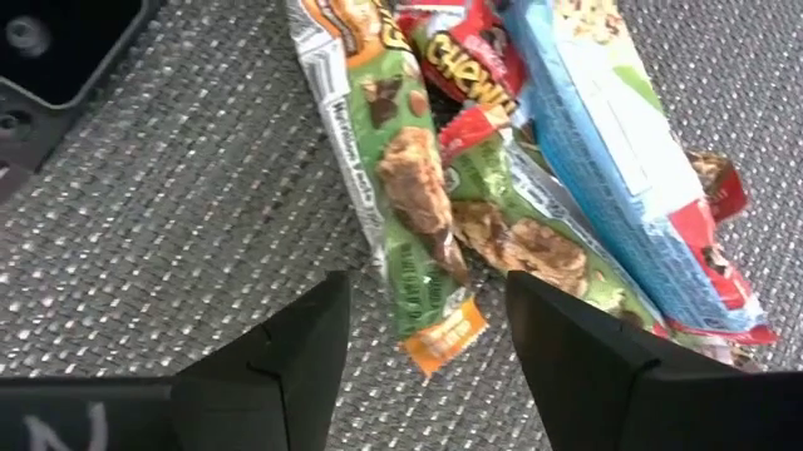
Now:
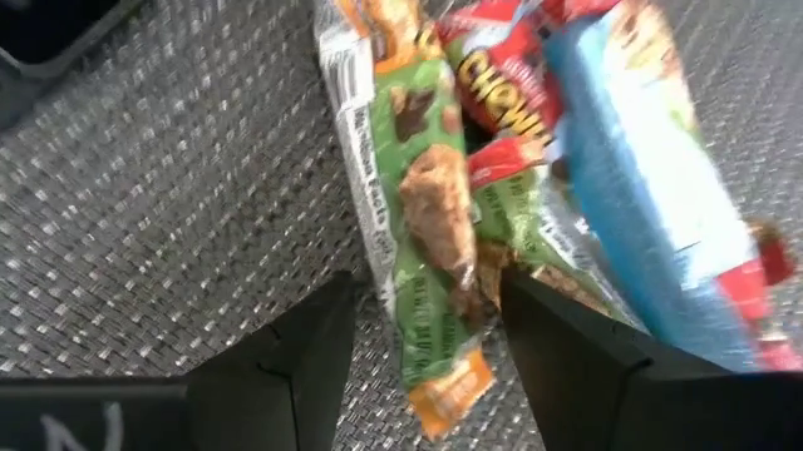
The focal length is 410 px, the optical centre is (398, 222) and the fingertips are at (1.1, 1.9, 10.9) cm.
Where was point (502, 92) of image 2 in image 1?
[466, 68]
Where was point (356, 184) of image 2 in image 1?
[345, 169]
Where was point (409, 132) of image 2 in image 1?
[382, 118]
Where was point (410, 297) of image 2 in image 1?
[399, 261]
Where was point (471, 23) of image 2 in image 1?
[430, 9]
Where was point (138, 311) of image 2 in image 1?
[177, 297]
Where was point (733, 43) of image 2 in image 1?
out of view
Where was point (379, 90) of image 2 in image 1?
[353, 83]
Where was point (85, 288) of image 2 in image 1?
[132, 283]
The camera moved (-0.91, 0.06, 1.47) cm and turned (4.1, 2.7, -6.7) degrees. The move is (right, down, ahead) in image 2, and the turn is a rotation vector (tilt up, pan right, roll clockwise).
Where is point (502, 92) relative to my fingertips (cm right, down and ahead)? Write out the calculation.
In image 1: (466, 68)
Lens distortion: small
With the camera's turn undone = (466, 68) rotated by (-4.1, -2.7, 6.7) degrees = (460, 109)
Disparity in x = 460 - 502 = -42 px
Pixels from centre = 460 - 398 = 62 px
Depth = (focal length * move right - pixels from centre * move ahead) / disparity = (410 * (-0.91) - 62 * 1.47) / (-42) = (-373.1 - 91.14) / (-42) = -464.24 / (-42) = 11.1 cm
Right of the camera = (x - centre x) * depth / focal length = (502 - 398) * 11.1 / 410 = 2.8 cm
Down from the camera = (y - centre y) * depth / focal length = (92 - 222) * 11.1 / 410 = -3.5 cm
From the fingertips = (right, down, depth) - fingertips = (2.8, -3.5, 11.1) - (1.1, 1.9, 10.9) = (1.7, -5.4, 0.2) cm
Would closing now pinch that exact spot? no
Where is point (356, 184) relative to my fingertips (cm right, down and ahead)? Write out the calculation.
In image 1: (345, 169)
Lens distortion: small
With the camera's turn undone = (345, 169) rotated by (-4.1, -2.7, 6.7) degrees = (331, 191)
Disparity in x = 331 - 356 = -25 px
Pixels from centre = 331 - 398 = -67 px
Depth = (focal length * move right - pixels from centre * move ahead) / disparity = (410 * (-0.91) - (-67) * 1.47) / (-25) = (-373.1 - (-98.49)) / (-25) = -274.61 / (-25) = 11.0 cm
Right of the camera = (x - centre x) * depth / focal length = (356 - 398) * 11.0 / 410 = -1.1 cm
Down from the camera = (y - centre y) * depth / focal length = (184 - 222) * 11.0 / 410 = -1.0 cm
From the fingertips = (right, down, depth) - fingertips = (-1.1, -1.0, 11.0) - (1.1, 1.9, 10.9) = (-2.2, -2.9, 0.1) cm
Would closing now pinch that exact spot? no
